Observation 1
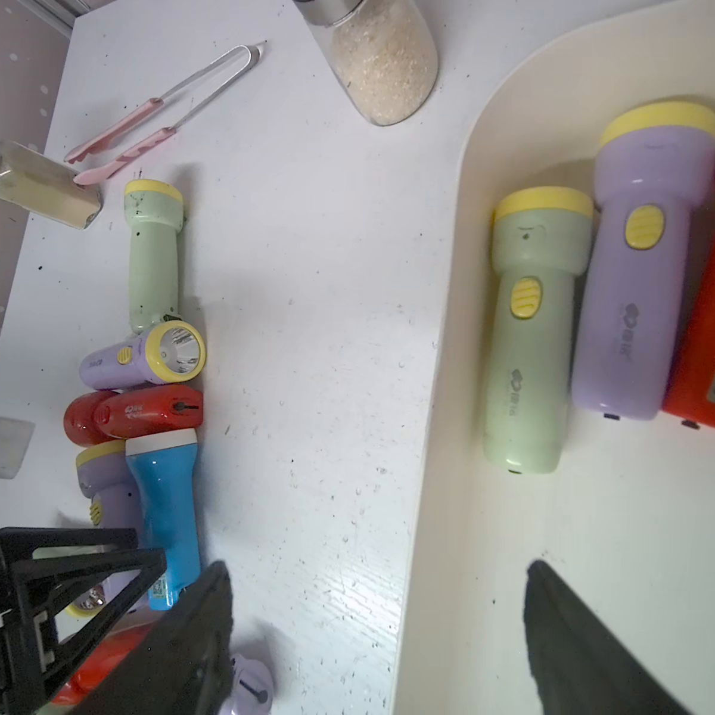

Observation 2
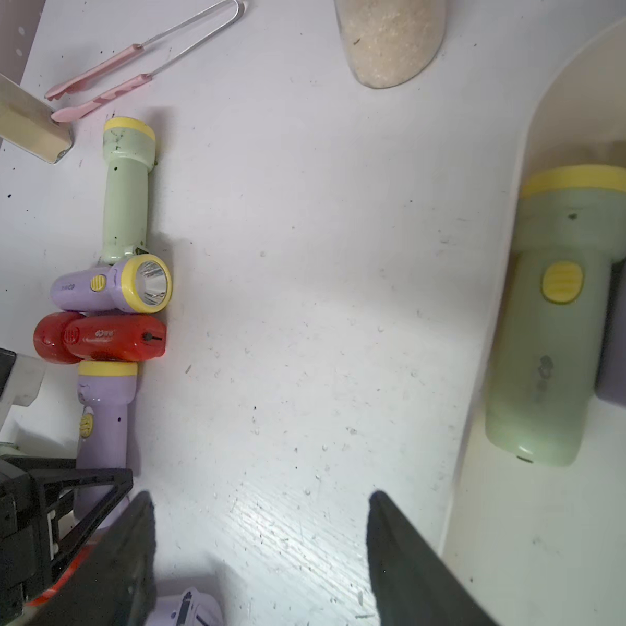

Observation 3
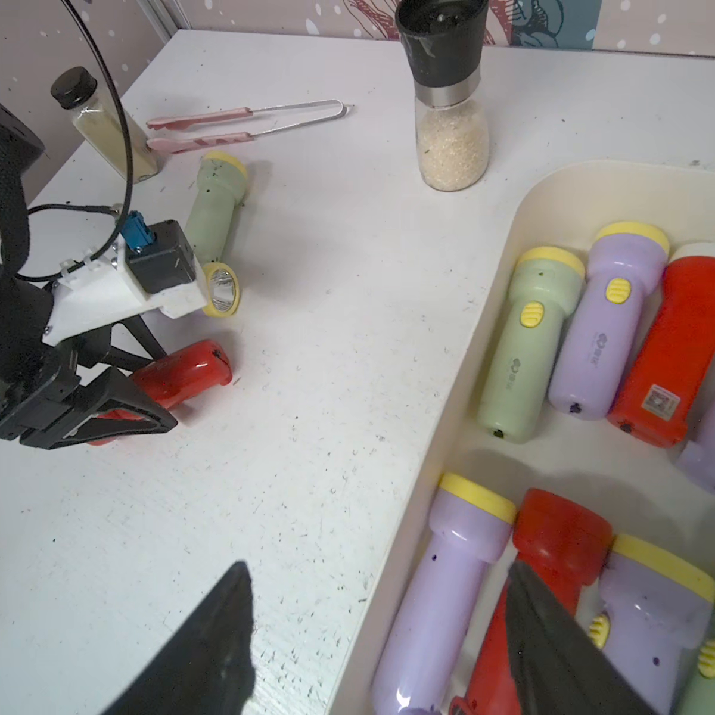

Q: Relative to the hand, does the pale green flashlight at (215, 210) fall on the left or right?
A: left
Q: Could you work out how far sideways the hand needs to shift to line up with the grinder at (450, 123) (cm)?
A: right 5.3
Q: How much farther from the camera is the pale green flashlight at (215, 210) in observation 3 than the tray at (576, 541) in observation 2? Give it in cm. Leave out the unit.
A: 22.2
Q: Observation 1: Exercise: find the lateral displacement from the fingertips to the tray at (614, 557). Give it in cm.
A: right 10.8
